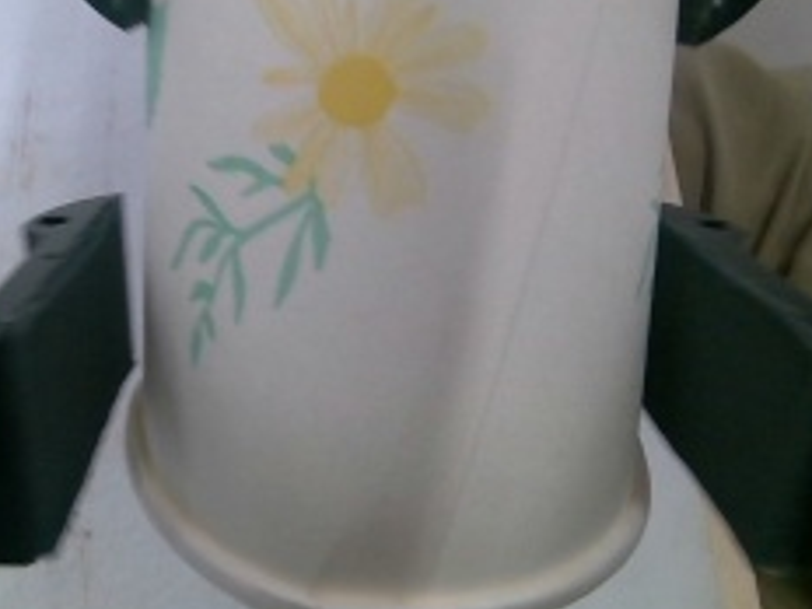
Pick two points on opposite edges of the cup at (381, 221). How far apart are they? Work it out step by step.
True span ~ 5.0 cm
Opposite edges: (146, 211), (653, 233)
Span in pixels = sqrt((653 - 146)**2 + (233 - 211)**2) = 507 px
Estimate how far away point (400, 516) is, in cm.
7.2
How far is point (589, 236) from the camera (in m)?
0.07
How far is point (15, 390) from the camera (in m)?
0.07
